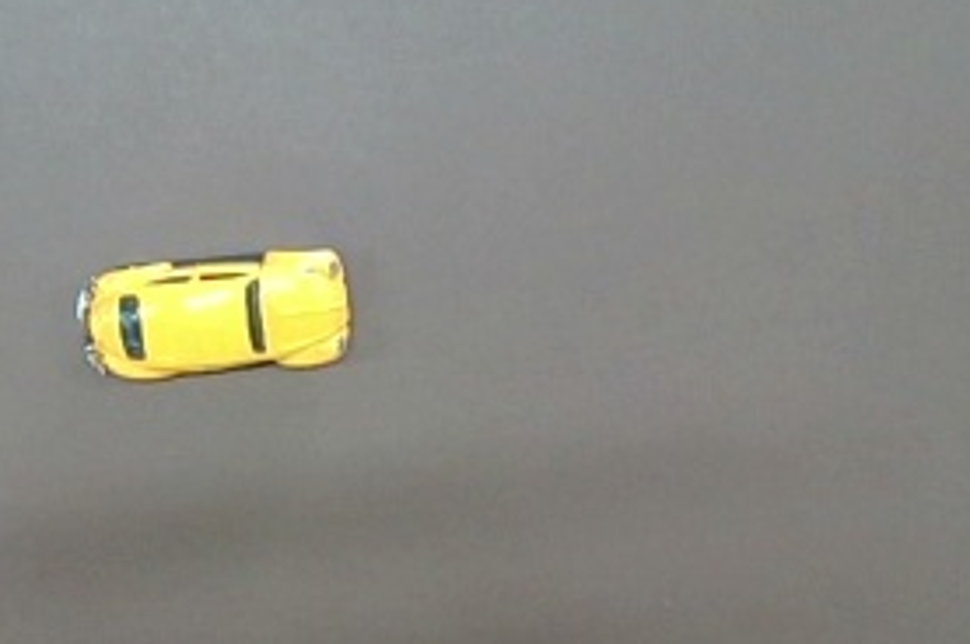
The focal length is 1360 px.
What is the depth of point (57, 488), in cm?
58.7
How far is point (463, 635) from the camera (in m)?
0.611
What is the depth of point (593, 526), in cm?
60.1
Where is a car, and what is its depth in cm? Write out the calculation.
Pixel: (211, 313)
Edge pixels: (87, 330), (348, 303)
Span in pixels = √((348 − 87)² + (330 − 303)²) = 262 px
Actual span ≈ 10.6 cm
Depth = focal length × actual span / span in pixels = 1360 × 10.6 / 262 = 55.0 cm
